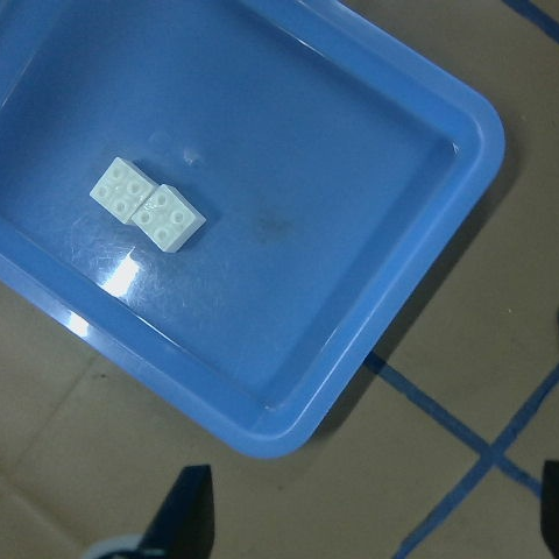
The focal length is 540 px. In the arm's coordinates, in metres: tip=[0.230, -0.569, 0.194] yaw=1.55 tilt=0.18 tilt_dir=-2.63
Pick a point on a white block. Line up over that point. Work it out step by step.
White block: at (167, 218)
Where the gripper would land: (382, 379)
Gap right in the picture ≈ -0.136 m
Gap up in the picture ≈ 0.108 m
Picture right, in the arm's axes = (cos(yaw), sin(yaw)) = (cos(1.55), sin(1.55)) = (0.021, 1.000)
Picture up, in the arm's axes = (-sin(yaw), cos(yaw)) = (-1.000, 0.021)
Move = gap right × picture right + gap up × picture up = -0.136 × (0.021, 1.000) + 0.108 × (-1.000, 0.021) = (-0.111, -0.134) m
New position = tip + move = (0.230, -0.569) + (-0.111, -0.134) = (0.119, -0.703) m
Length of the move = √((-0.111)² + (-0.134)²) = 0.174 m
Lined up already (within 0.02 m)? 0.174 ≥ 0.02, so no
